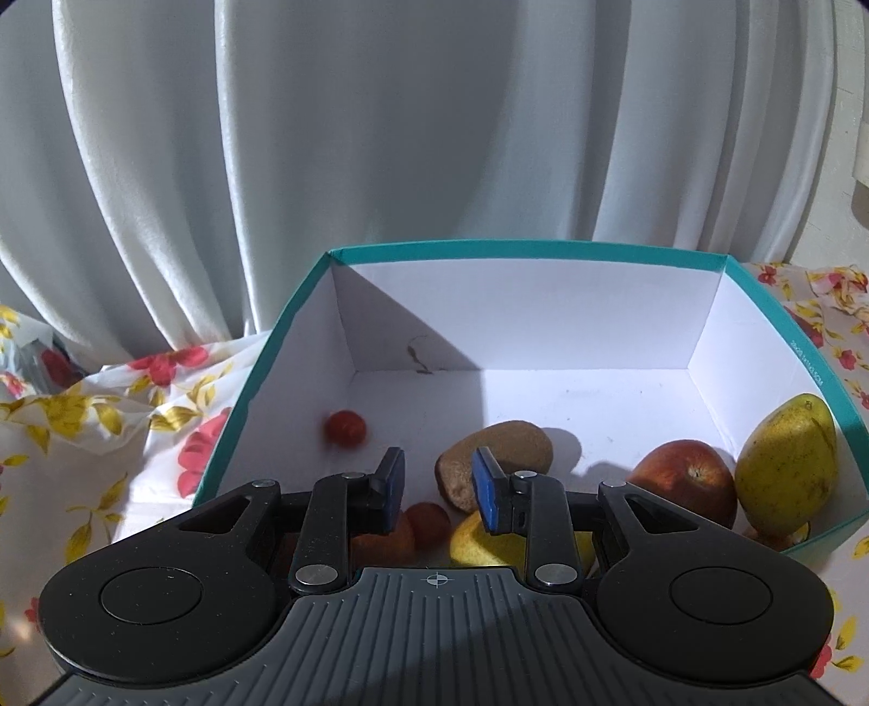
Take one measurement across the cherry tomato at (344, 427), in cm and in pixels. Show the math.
Physical size ≈ 2.7 cm
Opposite edges: (341, 449), (347, 409)
Apparent size = √((347 − 341)² + (449 − 409)²) = 40 px
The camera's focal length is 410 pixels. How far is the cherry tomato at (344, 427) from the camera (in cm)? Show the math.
Depth = focal length × physical size / apparent size = 410 × 2.7 / 40 = 27.7 cm
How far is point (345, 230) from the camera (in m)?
0.32
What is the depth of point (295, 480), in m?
0.20
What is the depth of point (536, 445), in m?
0.22
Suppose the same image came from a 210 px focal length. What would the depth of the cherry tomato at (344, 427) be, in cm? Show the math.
Depth = focal length × physical size / apparent size = 210 × 2.7 / 40 = 14.2 cm
